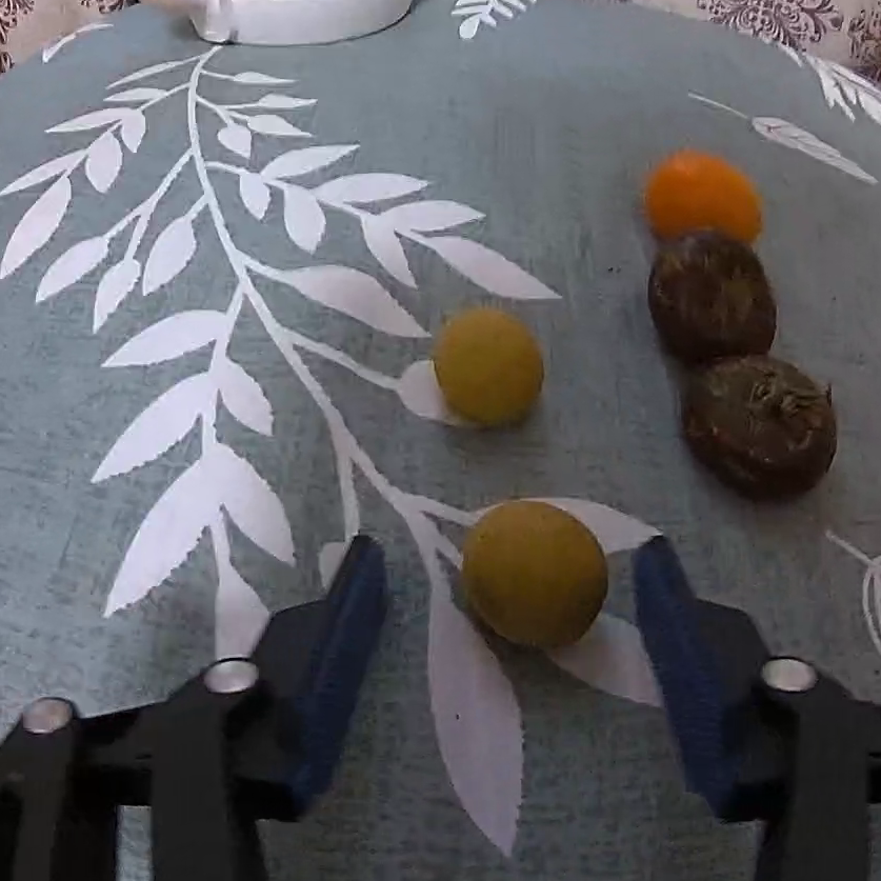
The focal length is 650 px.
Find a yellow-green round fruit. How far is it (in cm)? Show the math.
Location: (534, 573)
Edges: (461, 549), (603, 601)
Span in pixels = √((603 - 461)² + (601 - 549)²) = 151 px
True span ≈ 2.8 cm
Depth = focal length × true span / span in pixels = 650 × 2.8 / 151 = 12.1 cm
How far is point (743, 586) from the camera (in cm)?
13.5
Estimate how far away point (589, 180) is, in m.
0.238
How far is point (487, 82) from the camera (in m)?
0.287
